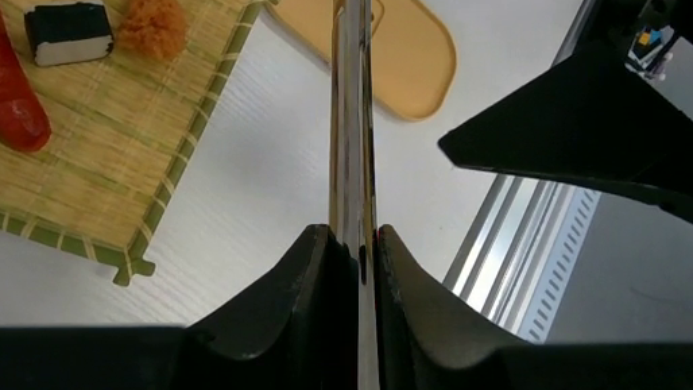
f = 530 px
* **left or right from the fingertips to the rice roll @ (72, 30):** left
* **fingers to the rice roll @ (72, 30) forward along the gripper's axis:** 5.9 inches
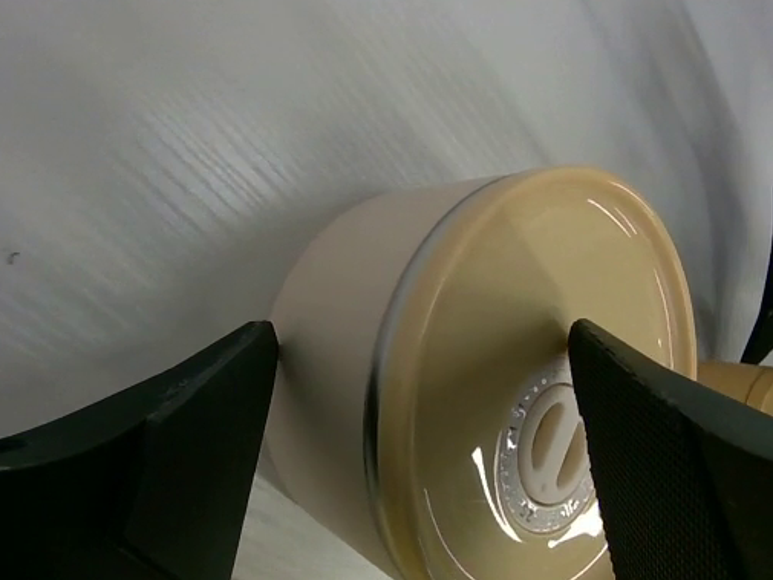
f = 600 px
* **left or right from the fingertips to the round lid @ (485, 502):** right
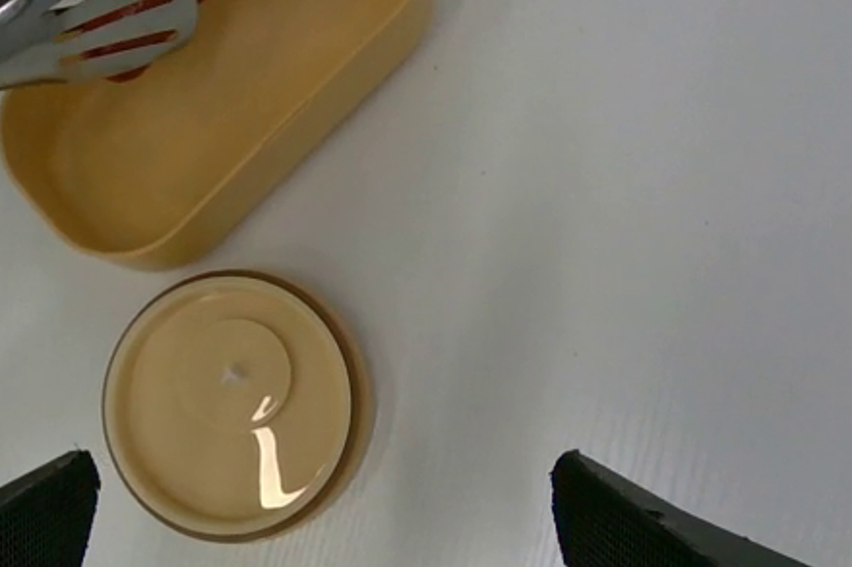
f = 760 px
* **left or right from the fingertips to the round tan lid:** left
